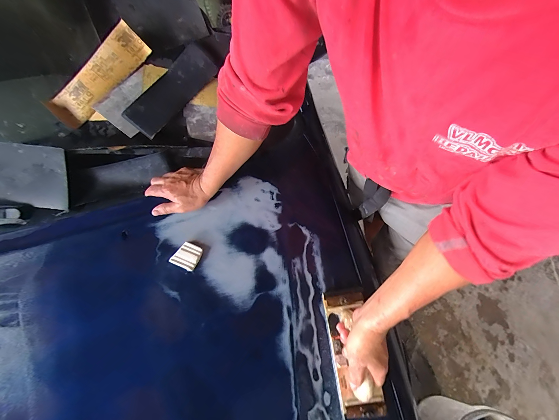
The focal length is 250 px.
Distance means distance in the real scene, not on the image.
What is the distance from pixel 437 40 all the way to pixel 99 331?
0.66 m

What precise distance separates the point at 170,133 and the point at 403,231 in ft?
2.03

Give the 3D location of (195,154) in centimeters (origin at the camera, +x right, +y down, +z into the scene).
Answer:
(-20.1, -13.1, 59.8)

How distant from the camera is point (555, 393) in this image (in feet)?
5.17

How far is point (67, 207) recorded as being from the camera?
1.941ft

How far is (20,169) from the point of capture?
0.57 m

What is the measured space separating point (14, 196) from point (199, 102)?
49.1 cm

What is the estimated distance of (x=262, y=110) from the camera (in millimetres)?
361

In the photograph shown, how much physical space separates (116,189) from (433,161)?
2.115 ft

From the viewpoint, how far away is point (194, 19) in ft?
1.93

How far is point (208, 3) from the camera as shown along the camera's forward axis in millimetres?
1219

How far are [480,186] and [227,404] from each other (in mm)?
538

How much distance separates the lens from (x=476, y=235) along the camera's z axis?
0.31 m

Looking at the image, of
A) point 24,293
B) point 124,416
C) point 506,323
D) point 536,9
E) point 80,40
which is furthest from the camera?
point 506,323

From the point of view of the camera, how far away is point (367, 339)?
41.2 centimetres

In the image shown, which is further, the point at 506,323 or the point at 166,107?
the point at 506,323

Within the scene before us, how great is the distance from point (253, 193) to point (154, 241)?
0.24m

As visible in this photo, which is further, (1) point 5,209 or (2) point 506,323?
(2) point 506,323

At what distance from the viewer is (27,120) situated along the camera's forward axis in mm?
603

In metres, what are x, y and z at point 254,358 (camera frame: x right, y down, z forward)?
(-0.049, 0.290, 0.489)

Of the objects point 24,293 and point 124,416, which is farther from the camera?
point 24,293

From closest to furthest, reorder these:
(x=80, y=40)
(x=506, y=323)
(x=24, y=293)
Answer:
(x=24, y=293)
(x=80, y=40)
(x=506, y=323)

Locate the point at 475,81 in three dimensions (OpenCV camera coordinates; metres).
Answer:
(0.141, -0.092, 0.180)
